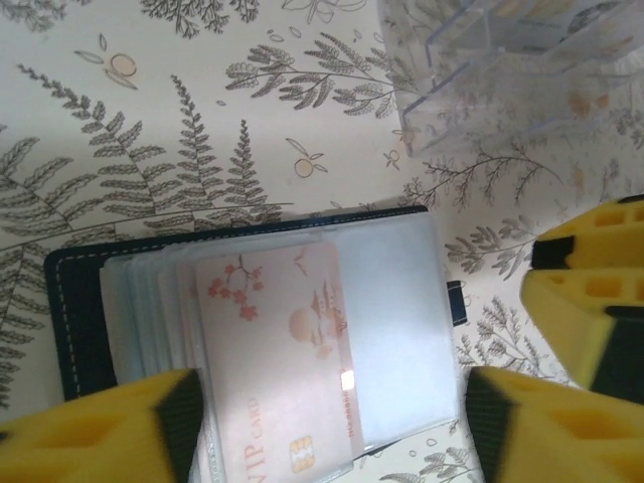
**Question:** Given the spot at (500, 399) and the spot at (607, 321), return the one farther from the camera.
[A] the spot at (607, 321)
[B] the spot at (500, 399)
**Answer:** A

